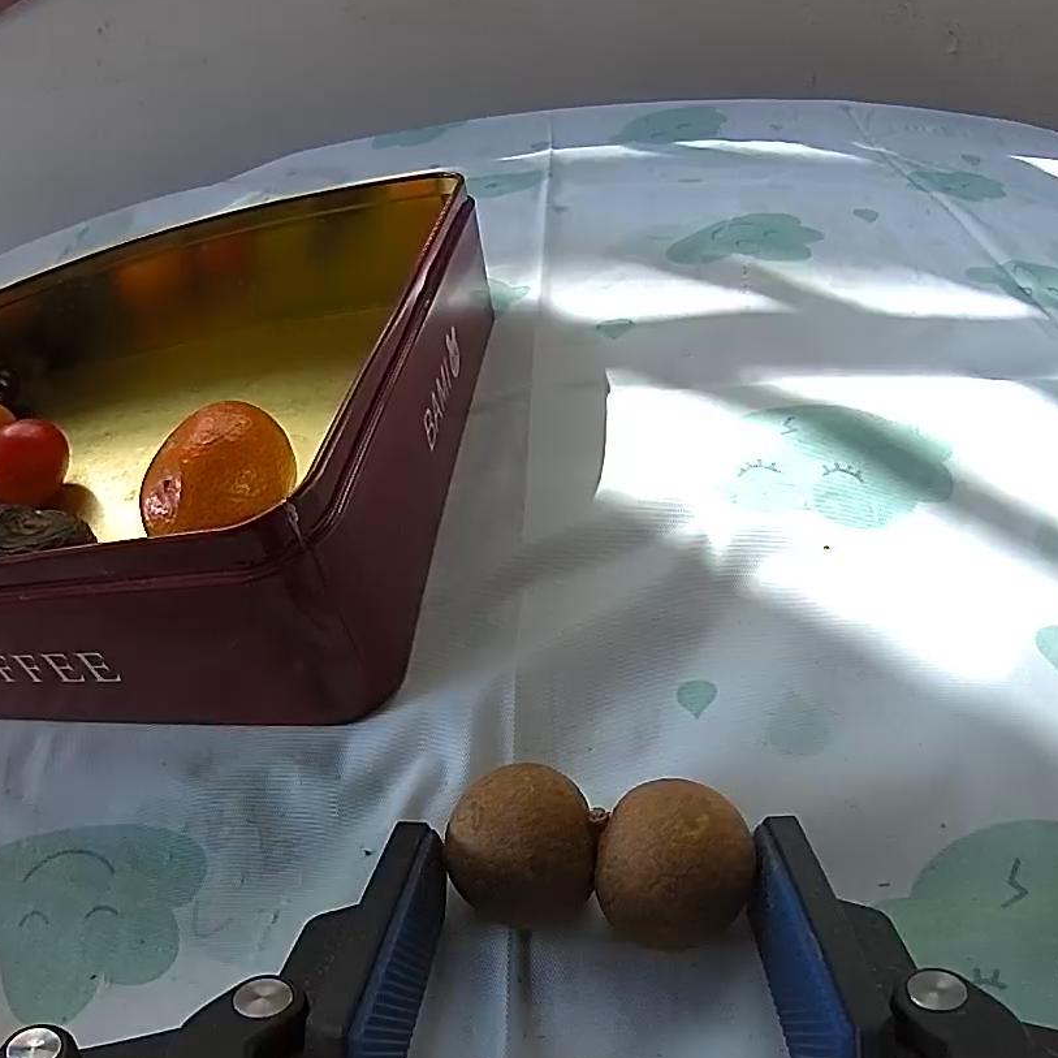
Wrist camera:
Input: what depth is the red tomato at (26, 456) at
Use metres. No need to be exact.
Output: roughly 0.20 m
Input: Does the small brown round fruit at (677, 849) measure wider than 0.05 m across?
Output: no
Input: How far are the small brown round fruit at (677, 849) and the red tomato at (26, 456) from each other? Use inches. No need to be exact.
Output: roughly 9 in
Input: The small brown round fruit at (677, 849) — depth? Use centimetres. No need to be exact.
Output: roughly 10 cm
